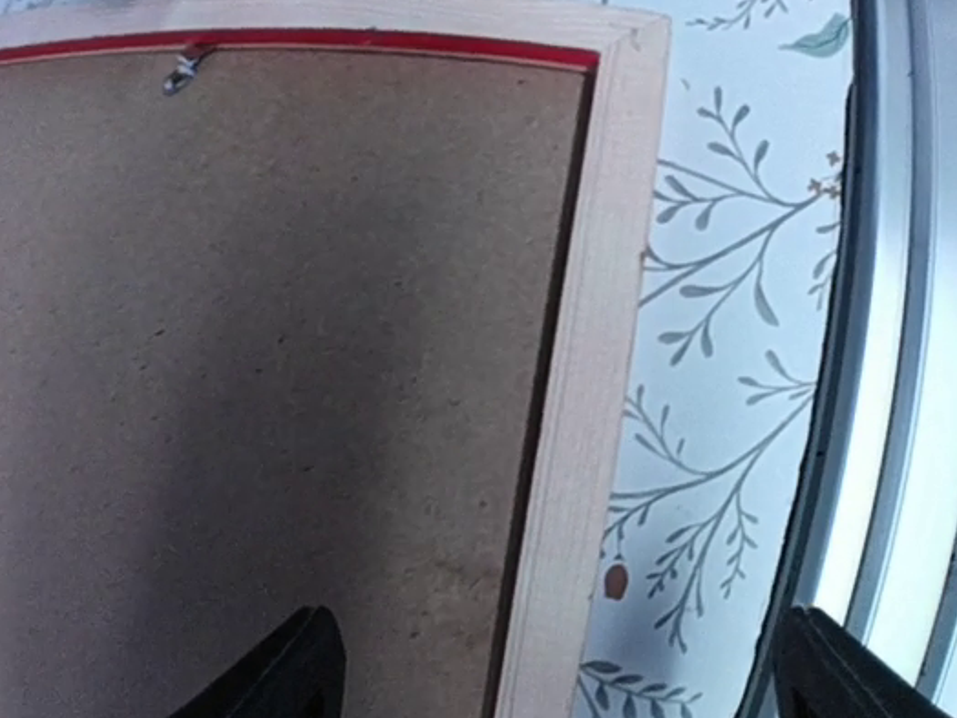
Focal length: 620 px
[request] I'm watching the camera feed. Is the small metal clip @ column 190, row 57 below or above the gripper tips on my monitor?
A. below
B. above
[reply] B
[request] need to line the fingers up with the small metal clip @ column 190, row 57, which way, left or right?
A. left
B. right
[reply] A
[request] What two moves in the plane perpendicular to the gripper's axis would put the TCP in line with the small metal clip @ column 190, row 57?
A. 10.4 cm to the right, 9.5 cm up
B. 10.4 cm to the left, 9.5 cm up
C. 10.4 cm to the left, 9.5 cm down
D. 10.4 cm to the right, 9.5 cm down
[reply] B
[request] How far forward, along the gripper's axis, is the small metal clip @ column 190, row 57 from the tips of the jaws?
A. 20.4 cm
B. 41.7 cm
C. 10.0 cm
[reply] C
